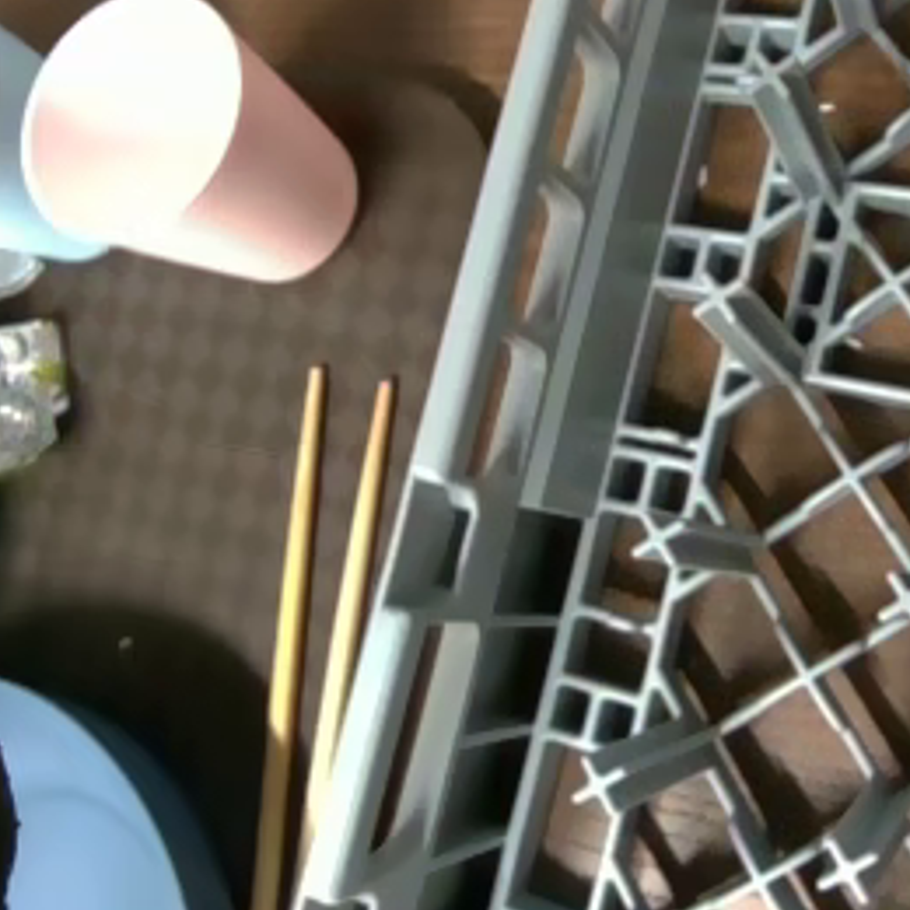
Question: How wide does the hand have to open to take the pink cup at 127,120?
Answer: Best guess: 9.6 centimeters.

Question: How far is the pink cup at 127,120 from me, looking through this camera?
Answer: Maybe 35.7 centimeters.

